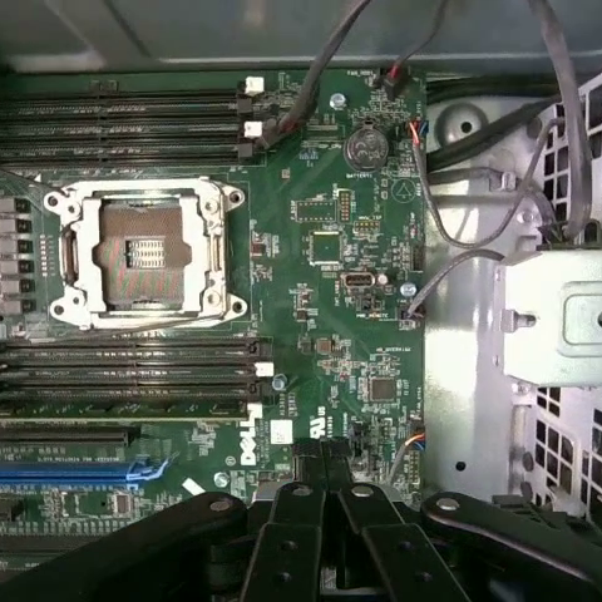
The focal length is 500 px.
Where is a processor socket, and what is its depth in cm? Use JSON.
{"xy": [142, 241], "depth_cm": 25.4}
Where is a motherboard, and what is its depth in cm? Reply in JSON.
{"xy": [164, 295], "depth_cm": 25.5}
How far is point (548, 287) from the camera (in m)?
0.17
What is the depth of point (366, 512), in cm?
10.1
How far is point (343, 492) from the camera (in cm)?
11.3
